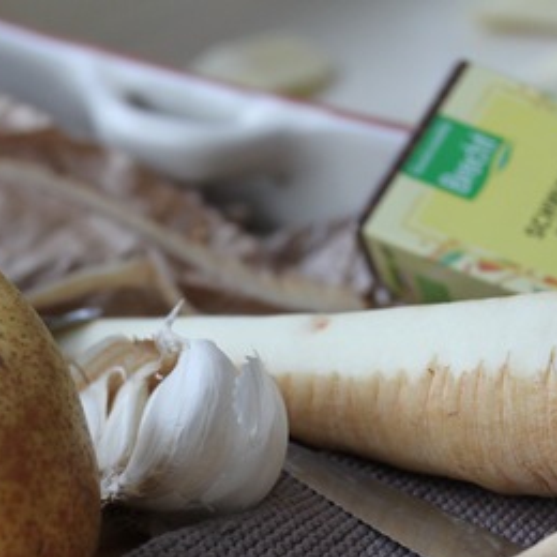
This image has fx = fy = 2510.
Straight-line distance, the parsnip at (485, 386) to pixel (41, 367)? Answer: 0.111 m.
What's the distance from my viewpoint to the garlic clove at (181, 425)? Answer: 0.574 m.
Please compute the straight-line distance between pixel (523, 339) and the garlic clove at (181, 425). Answer: 0.082 m.
Tell me the distance between the camera and the parsnip at (485, 386). Answer: 0.586 m.
